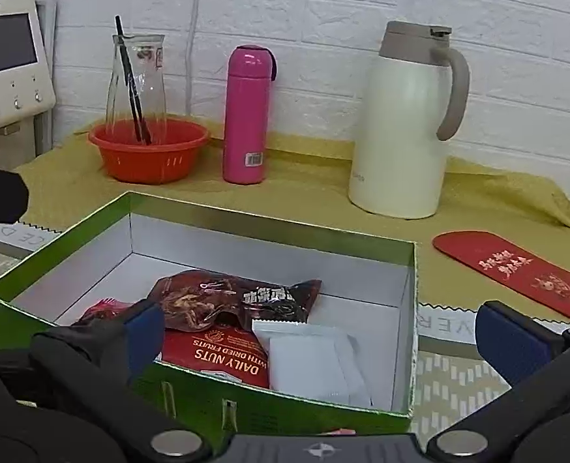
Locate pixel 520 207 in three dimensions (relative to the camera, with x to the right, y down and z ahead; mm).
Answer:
(358, -31, 684)

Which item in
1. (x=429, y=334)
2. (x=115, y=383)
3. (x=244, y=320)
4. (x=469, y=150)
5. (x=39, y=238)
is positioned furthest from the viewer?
(x=469, y=150)

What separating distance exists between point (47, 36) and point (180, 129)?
0.35 meters

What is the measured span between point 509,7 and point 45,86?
80.0 cm

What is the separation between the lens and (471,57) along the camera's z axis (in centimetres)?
65.3

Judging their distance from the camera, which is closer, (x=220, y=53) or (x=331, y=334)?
(x=331, y=334)

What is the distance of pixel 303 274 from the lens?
1.458ft

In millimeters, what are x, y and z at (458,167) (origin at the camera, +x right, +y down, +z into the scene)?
(264, -94, 704)

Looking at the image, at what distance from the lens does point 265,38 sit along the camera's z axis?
2.351ft

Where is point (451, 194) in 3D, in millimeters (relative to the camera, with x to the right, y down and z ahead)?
(253, -55, 711)

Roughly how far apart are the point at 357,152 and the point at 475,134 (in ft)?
0.64

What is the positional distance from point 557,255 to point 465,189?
192mm

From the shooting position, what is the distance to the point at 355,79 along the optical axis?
70.9cm

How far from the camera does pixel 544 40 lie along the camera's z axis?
2.012 ft

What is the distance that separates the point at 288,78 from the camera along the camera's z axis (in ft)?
2.40

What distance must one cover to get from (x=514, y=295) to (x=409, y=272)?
0.15 metres

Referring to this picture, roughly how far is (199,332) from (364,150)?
15.28 inches

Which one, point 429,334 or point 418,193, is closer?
point 429,334

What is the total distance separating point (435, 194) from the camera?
64.6 cm

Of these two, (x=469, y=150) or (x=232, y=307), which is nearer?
(x=232, y=307)

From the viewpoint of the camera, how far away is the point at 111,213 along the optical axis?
1.443 ft

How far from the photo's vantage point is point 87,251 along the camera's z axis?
0.41 metres

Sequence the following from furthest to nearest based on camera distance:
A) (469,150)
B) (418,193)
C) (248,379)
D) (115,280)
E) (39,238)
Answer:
(469,150) > (418,193) > (39,238) > (115,280) > (248,379)
